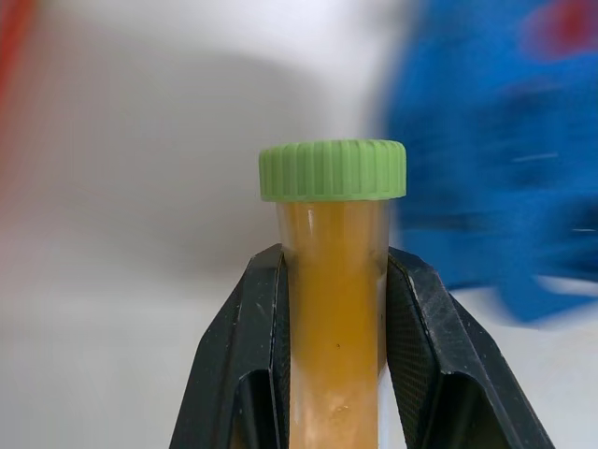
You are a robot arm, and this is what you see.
| closer one (the green cap at pixel <333, 172>, pixel <368, 94>) | the green cap at pixel <333, 172> |
| depth at pixel <440, 290> | 71 mm |
| pixel <258, 77> z distance from camera | 115 mm |
| measured depth of pixel <234, 89> | 114 mm |
| pixel <256, 379> camera distance | 59 mm |
| camera range to pixel <286, 408> | 67 mm |
